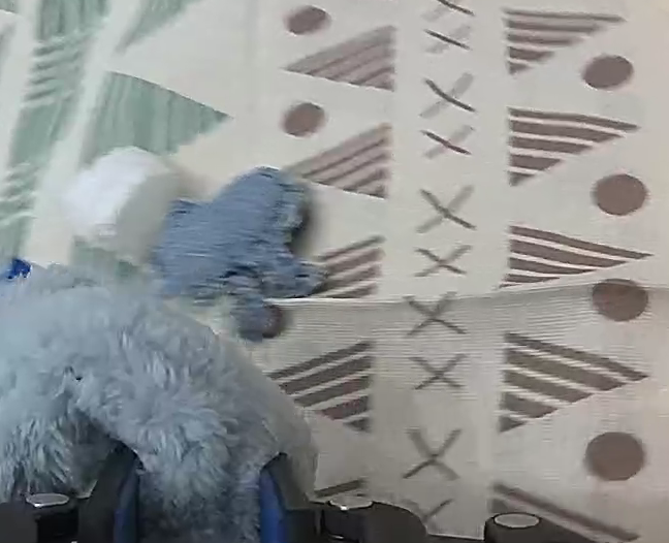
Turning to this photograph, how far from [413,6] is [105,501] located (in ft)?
0.81

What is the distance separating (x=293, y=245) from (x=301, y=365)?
46 millimetres

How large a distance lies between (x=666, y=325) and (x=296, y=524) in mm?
151

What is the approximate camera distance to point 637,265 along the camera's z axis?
0.22 m

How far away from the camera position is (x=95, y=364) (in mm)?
135

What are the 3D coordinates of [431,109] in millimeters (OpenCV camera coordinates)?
(36, -59, 279)

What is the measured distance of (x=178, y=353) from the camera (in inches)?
5.42

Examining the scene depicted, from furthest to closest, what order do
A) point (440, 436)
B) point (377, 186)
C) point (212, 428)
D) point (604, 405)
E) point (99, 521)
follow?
point (377, 186)
point (440, 436)
point (604, 405)
point (212, 428)
point (99, 521)

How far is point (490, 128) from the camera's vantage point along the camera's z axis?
10.50 inches

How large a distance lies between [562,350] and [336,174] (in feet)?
0.36

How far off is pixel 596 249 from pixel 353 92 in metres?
0.12

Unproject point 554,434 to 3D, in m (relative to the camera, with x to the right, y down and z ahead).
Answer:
(0.066, 0.047, 0.217)

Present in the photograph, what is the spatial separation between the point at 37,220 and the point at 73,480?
0.23 meters

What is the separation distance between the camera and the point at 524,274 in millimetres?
240

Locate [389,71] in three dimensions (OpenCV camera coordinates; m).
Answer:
(0.023, -0.077, 0.292)

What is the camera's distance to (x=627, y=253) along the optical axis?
0.23 m

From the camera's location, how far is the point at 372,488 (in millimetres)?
242

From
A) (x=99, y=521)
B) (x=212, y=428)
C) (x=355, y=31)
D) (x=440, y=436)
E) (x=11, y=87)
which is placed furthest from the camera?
(x=11, y=87)

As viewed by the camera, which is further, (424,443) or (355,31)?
(355,31)

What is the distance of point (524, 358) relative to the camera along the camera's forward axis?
0.23 meters

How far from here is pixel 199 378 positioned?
0.14m

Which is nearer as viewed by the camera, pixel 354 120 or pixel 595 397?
pixel 595 397

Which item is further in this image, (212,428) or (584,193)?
(584,193)
